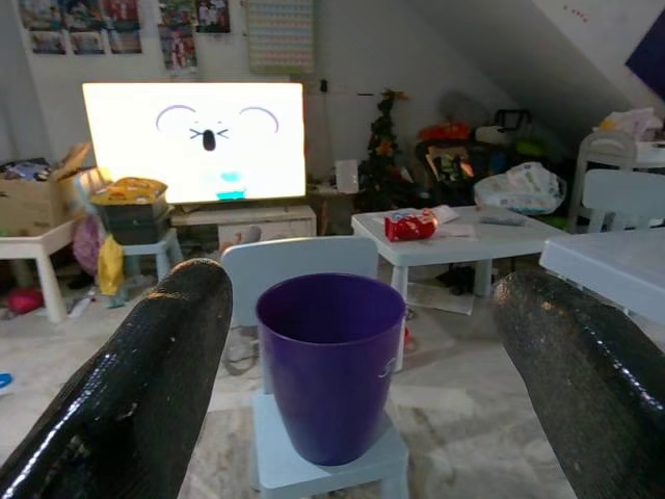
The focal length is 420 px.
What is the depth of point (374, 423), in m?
0.80
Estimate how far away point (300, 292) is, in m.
0.87
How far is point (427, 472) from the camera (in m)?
1.10
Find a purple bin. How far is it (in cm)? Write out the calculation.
Location: (328, 326)
Opposite edges: (301, 455), (337, 275)
Span in pixels = √((337 - 301)² + (455 - 275)²) = 184 px
Actual span ≈ 36.1 cm
Depth = focal length · actual span / span in pixels = 420 · 36.1 / 184 = 82.4 cm
